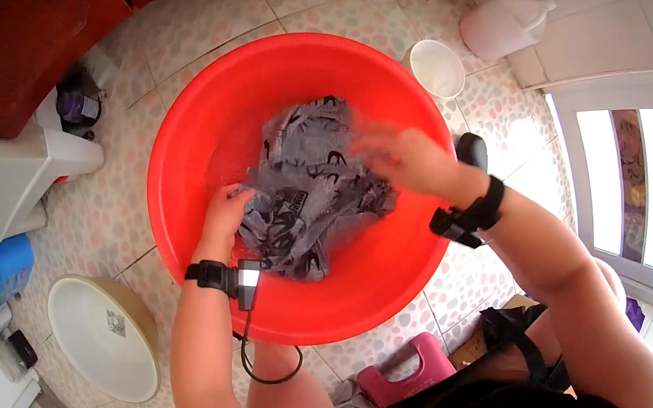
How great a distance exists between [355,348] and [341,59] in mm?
624

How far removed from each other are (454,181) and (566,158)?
34.49 inches

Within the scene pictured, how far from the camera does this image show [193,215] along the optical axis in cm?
39.7

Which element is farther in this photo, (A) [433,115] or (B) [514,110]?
(B) [514,110]

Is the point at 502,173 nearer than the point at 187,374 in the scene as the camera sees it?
No

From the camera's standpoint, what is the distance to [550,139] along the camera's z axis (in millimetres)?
664

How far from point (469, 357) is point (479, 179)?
0.622m

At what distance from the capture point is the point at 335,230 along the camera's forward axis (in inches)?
19.59

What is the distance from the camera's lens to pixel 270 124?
468 millimetres

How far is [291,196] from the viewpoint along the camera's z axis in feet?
1.576

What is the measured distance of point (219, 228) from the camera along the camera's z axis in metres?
0.344

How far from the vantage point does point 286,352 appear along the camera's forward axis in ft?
1.258

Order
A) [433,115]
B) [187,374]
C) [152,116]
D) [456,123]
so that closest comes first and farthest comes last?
[187,374], [433,115], [152,116], [456,123]

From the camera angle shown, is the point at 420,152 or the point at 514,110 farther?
the point at 514,110

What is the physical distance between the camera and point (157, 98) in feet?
1.496

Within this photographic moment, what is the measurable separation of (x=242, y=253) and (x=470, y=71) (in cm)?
71.3

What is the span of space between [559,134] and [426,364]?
89.9 centimetres

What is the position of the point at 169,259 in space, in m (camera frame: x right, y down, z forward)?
(-0.235, 0.079, 0.344)

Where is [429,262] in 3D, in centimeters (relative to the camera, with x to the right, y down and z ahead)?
(17.0, 9.6, 41.2)

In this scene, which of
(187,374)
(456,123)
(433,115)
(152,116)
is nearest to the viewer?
(187,374)

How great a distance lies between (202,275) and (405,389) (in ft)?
1.748

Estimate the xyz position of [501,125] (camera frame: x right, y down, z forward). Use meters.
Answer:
(0.488, -0.229, 0.615)

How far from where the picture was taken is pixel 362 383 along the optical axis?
584 millimetres
